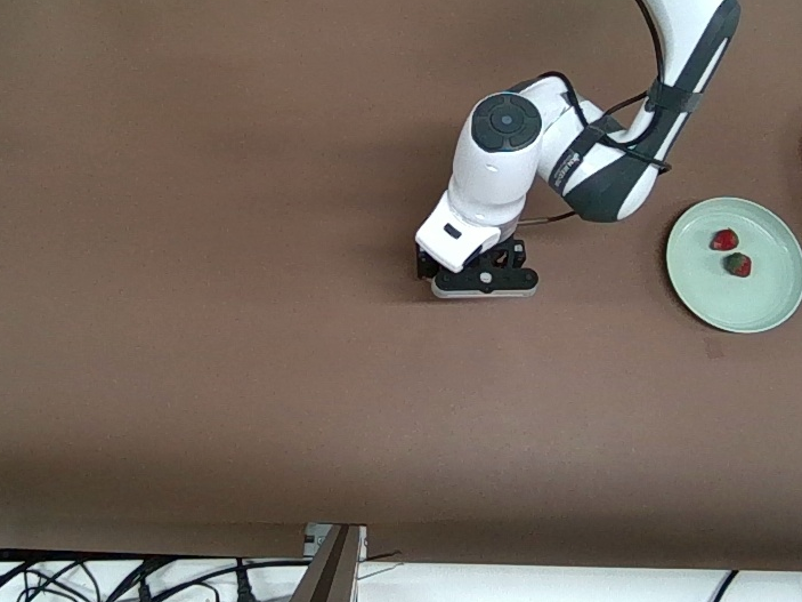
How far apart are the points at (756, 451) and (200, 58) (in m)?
0.987
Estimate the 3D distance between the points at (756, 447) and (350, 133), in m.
0.715
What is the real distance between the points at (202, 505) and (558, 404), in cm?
49.5
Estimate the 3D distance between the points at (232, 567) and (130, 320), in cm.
35.5
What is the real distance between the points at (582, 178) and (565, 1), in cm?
56.2
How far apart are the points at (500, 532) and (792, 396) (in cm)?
44.7
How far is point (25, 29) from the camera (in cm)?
120.5
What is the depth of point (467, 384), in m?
1.027
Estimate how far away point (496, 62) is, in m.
1.185
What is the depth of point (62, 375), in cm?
102.7
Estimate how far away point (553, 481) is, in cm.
98.5
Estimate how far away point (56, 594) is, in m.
0.947
